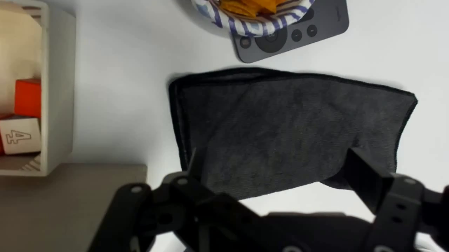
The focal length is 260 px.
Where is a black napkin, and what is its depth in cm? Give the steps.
Position in the image: (276, 121)
Endpoints: (290, 72), (302, 185)
Size in pixels = √((302 - 290)² + (185 - 72)²) = 114 px
Physical size ≈ 14.0 cm
Distance from the camera = focal length × physical size / size in pixels = 260 × 14.0 / 114 = 31.9 cm
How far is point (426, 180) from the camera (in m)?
0.394
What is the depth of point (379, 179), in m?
0.126
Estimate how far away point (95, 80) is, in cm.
25.6
